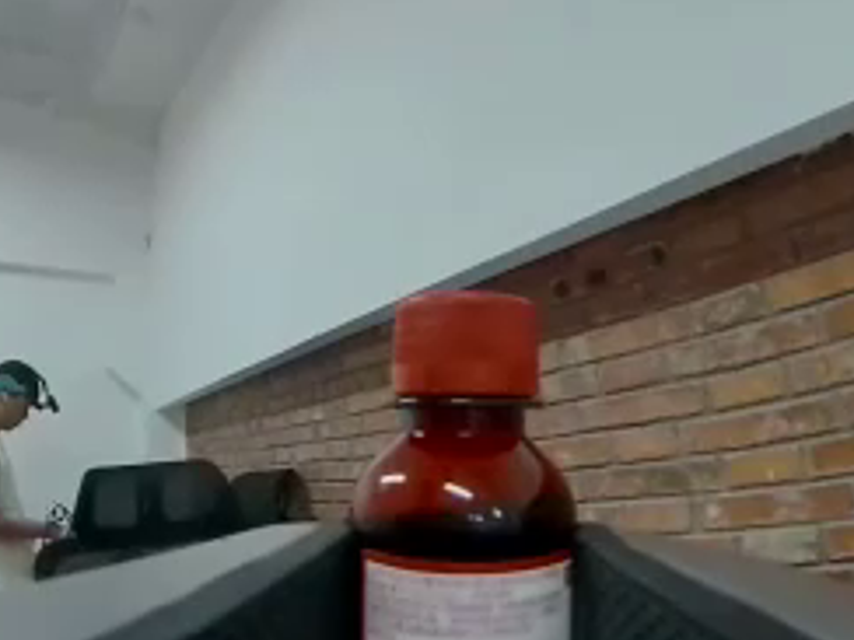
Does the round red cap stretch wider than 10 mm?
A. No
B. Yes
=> B
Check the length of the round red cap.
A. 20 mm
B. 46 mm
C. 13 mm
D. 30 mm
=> D
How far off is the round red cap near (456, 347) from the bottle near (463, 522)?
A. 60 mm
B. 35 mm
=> B
